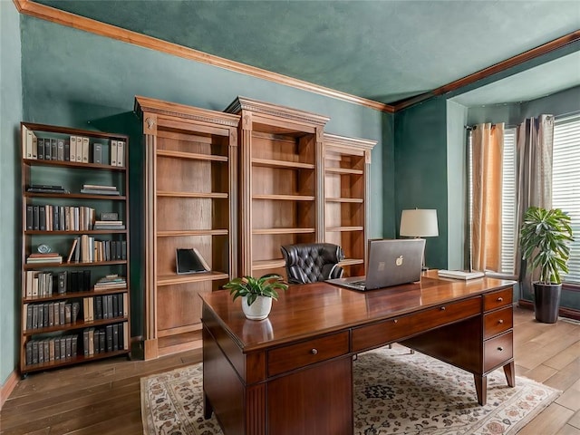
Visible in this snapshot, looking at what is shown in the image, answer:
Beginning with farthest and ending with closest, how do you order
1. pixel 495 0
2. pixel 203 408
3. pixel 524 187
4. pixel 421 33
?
1. pixel 524 187
2. pixel 421 33
3. pixel 495 0
4. pixel 203 408

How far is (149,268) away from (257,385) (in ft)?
6.11

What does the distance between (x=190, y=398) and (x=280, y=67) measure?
336cm

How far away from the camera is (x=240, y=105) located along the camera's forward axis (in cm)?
300

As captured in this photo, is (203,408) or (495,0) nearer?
(203,408)

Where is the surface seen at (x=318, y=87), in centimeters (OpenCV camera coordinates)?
(38, -174, 405)

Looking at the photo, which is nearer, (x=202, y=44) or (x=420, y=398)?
(x=420, y=398)

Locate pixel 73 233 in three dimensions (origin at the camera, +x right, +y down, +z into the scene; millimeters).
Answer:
(-1744, 128, 2443)

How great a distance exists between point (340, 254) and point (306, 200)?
1.00 metres

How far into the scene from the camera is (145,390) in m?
2.12

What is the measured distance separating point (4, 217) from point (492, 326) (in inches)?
132

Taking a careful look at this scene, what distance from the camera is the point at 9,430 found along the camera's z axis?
1735 millimetres

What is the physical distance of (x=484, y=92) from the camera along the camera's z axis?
3.85 meters

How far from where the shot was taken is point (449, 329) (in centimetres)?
212

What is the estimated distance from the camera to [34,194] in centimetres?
233

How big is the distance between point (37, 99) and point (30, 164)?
58cm

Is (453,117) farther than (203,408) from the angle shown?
Yes

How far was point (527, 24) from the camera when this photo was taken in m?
2.79

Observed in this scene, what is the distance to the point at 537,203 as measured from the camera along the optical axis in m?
3.89

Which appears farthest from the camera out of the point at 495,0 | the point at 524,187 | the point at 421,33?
the point at 524,187

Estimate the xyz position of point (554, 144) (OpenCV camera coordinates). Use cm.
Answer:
(336, -93, 385)

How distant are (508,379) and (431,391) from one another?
22.0 inches

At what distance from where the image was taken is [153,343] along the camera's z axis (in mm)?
2635
